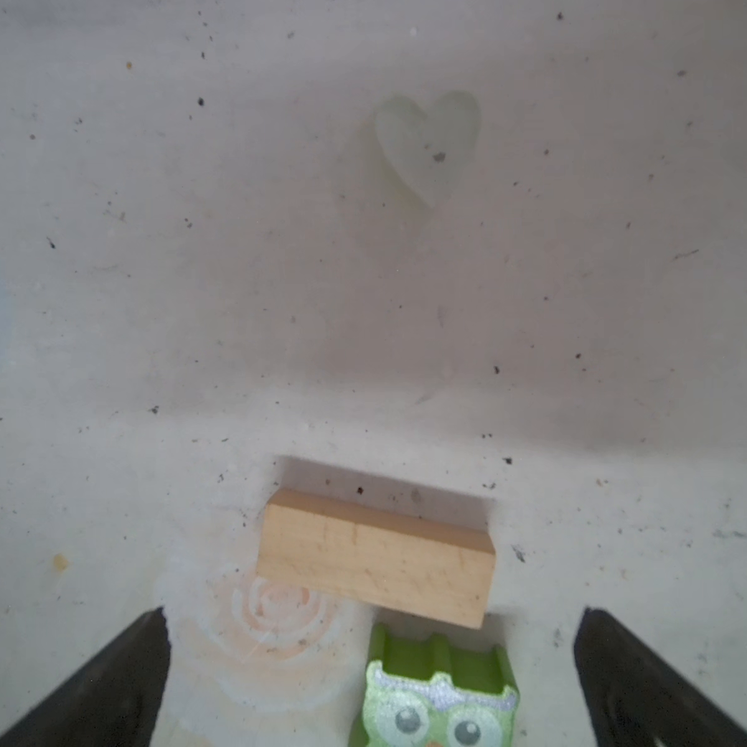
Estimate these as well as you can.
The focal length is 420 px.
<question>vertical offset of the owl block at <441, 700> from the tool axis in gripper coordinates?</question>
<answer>Move the gripper 5.2 centimetres down.</answer>
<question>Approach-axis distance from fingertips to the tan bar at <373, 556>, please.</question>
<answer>Looks like 3.7 centimetres.</answer>
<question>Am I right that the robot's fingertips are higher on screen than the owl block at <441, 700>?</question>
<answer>Yes.</answer>
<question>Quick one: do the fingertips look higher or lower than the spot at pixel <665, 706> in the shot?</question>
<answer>The fingertips are higher in the shot.</answer>
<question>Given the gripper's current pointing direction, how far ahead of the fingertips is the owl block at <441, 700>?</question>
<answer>About 1.6 centimetres.</answer>
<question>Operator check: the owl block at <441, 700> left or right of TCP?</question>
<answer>My answer: right.</answer>
